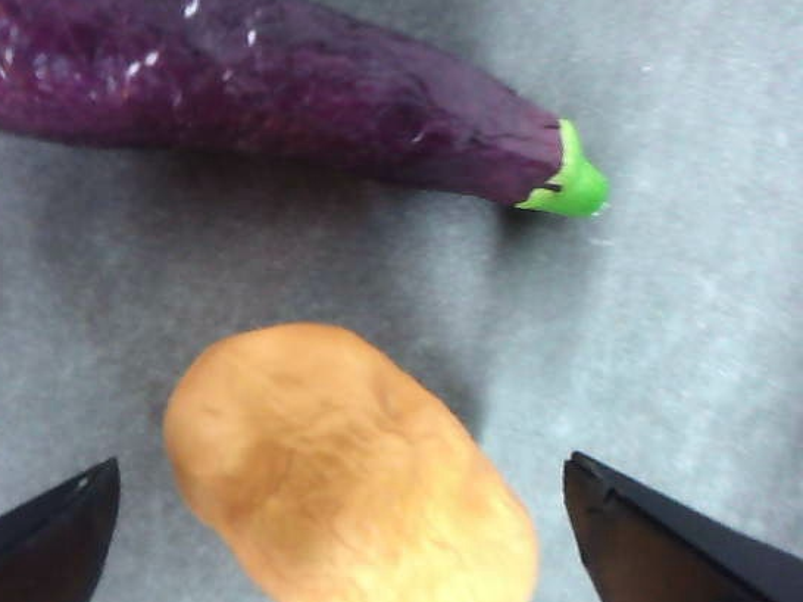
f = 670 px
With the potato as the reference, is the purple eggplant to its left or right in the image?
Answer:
left
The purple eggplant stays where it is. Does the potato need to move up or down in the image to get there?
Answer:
up
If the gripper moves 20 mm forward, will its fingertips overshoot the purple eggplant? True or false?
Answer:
false
